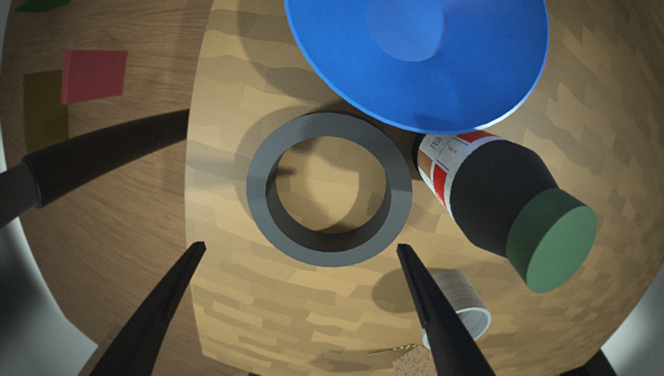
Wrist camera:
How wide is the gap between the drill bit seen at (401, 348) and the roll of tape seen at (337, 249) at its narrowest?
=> 15.4 cm
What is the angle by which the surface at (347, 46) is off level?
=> 53°
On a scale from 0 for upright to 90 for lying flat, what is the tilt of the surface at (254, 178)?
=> 90°
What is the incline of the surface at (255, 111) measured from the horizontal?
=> 0°
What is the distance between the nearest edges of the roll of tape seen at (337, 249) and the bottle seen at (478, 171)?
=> 0.7 cm
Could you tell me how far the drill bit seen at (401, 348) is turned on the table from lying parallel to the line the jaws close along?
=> 20°
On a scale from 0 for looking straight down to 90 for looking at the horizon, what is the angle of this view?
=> 22°
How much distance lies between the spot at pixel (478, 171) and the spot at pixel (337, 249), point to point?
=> 11.0 cm
